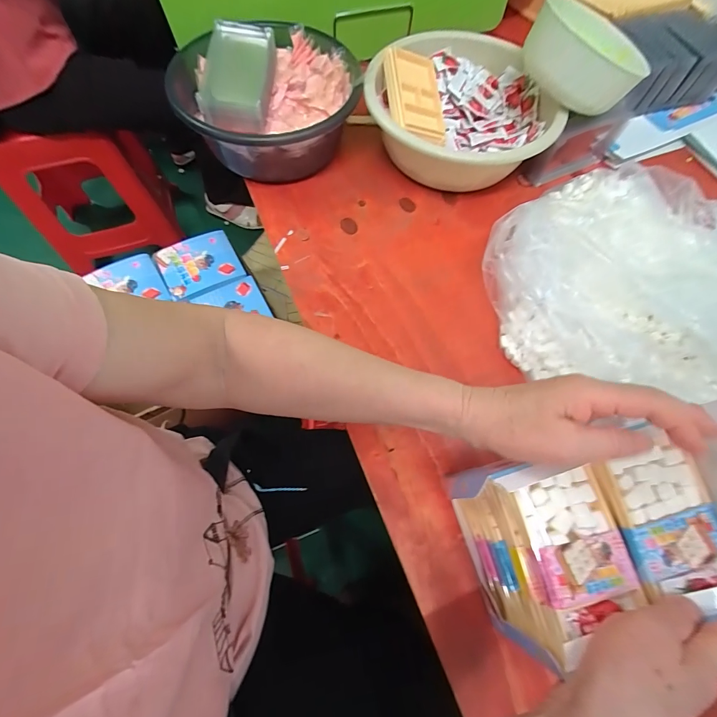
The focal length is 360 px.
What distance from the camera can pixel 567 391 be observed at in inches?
9.36

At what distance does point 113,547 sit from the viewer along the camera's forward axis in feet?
0.650

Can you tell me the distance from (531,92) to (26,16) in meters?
1.006

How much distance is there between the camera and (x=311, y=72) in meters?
0.548

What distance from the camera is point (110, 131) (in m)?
0.897

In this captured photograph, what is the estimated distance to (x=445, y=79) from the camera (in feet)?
1.854

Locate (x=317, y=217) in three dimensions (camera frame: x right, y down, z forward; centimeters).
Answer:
(-6.1, -20.9, 53.3)

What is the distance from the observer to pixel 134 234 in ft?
3.724

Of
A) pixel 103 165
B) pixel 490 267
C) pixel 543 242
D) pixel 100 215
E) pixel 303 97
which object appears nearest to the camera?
pixel 543 242

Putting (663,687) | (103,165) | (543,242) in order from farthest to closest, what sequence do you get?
(103,165) > (543,242) > (663,687)

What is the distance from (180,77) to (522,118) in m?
0.509

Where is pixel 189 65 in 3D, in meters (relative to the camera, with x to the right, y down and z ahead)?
(-0.253, -0.440, 0.540)

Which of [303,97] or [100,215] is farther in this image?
[100,215]

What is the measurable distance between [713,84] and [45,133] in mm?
1375

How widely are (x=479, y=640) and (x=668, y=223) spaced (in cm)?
49.4

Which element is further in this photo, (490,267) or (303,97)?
(303,97)

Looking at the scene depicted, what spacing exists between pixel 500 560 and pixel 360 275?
365mm

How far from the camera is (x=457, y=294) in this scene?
1.595 feet

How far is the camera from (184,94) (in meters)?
0.512

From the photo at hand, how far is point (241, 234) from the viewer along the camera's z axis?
142.0cm

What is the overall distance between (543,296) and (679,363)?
187 mm

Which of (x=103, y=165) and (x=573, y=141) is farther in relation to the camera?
(x=103, y=165)

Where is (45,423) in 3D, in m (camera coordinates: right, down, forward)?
(-0.145, 0.030, 0.166)
